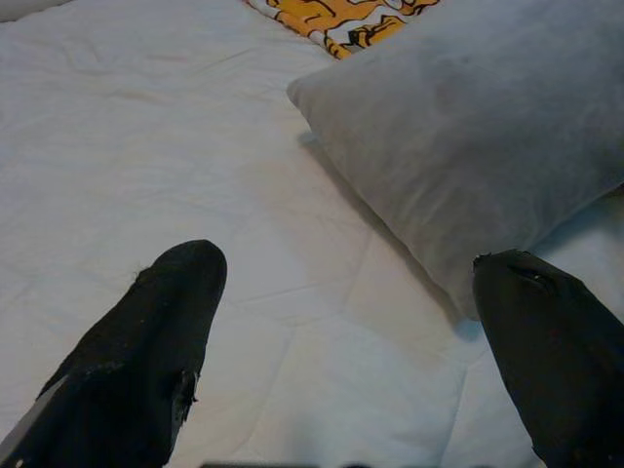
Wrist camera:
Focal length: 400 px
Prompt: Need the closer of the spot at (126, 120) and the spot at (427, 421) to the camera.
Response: The spot at (427, 421).

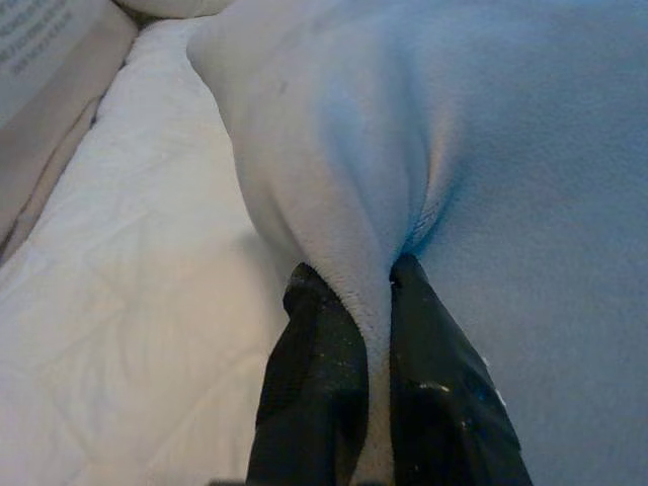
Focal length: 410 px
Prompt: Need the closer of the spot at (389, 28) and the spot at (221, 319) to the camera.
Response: The spot at (389, 28).

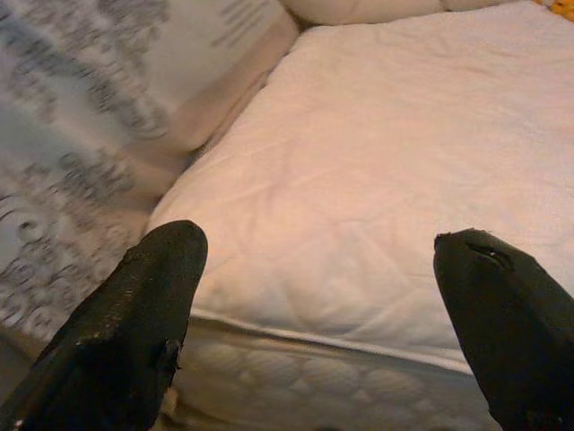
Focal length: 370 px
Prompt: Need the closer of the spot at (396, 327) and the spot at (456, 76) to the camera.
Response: The spot at (396, 327).

